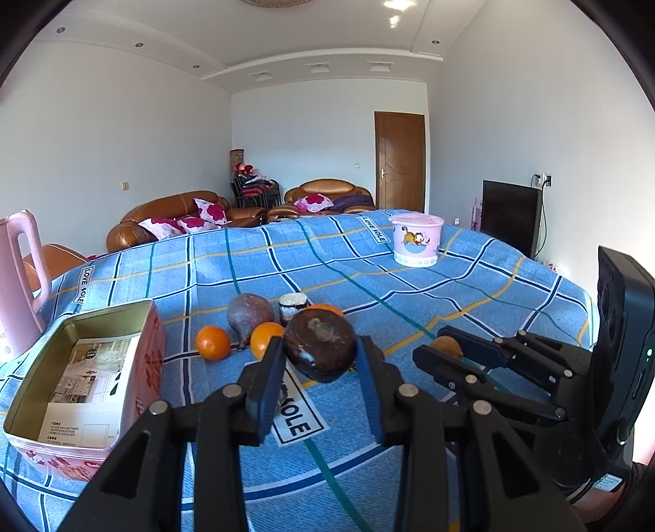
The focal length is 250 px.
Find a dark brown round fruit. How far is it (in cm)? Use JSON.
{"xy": [319, 339], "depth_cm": 11.2}
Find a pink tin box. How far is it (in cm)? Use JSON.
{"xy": [417, 233], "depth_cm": 40.0}
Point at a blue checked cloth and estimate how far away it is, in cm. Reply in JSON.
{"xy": [333, 481], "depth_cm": 11.4}
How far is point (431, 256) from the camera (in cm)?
41.9
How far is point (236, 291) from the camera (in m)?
0.351
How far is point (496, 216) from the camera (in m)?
1.524
